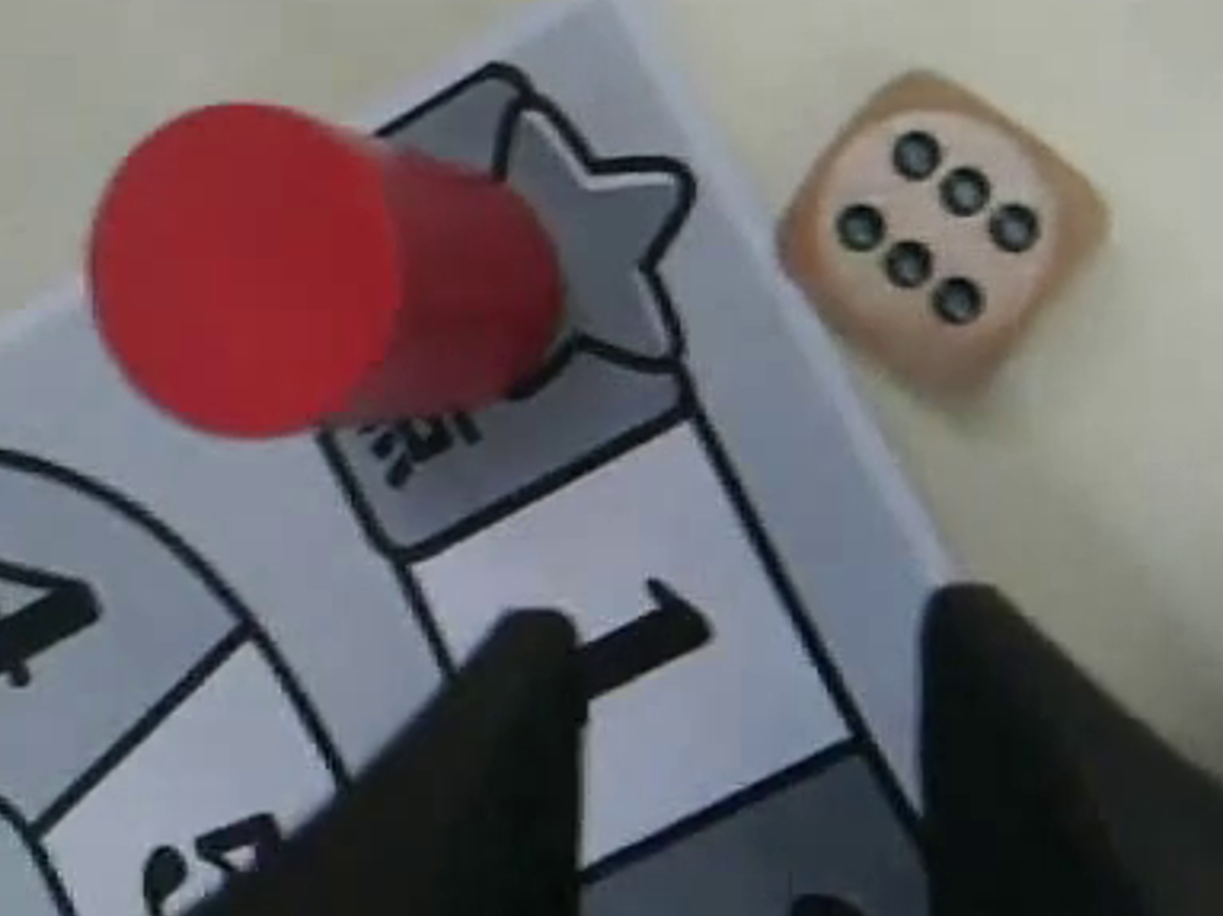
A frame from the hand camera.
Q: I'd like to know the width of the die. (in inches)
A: 1.1 inches
